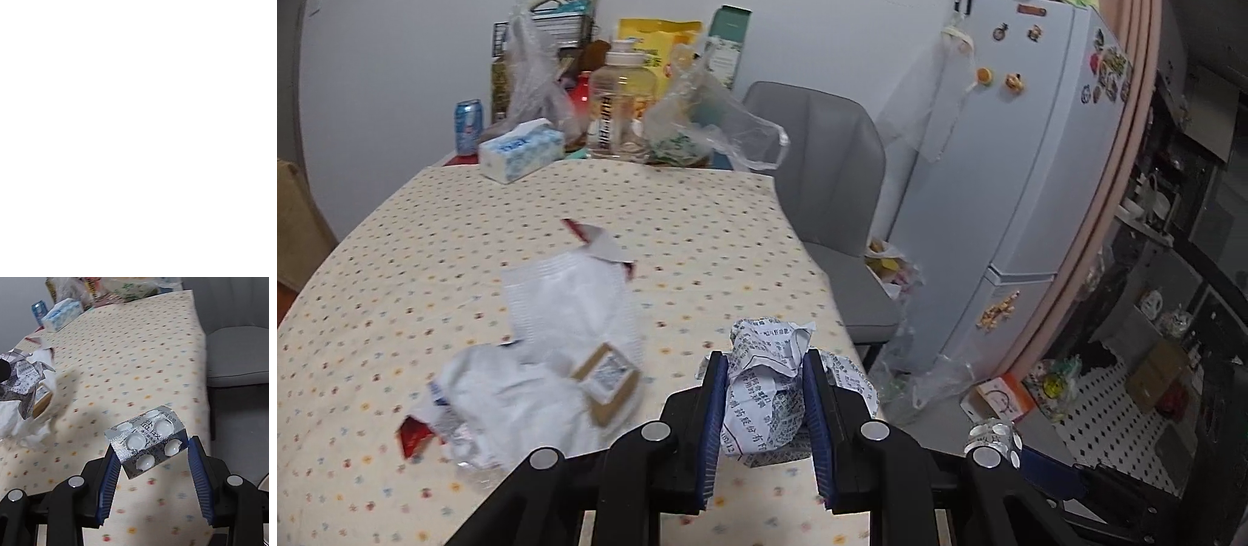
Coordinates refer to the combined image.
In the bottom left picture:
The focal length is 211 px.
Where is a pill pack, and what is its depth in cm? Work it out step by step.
Location: (148, 440)
Endpoints: (136, 416), (162, 462)
Size in pixels = sqrt((162 - 136)^2 + (462 - 416)^2) = 53 px
Real size ≈ 3.1 cm
Depth = focal length * real size / size in pixels = 211 * 3.1 / 53 = 12.3 cm
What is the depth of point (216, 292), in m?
0.92
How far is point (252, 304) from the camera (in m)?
0.90
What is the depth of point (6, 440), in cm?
29.4
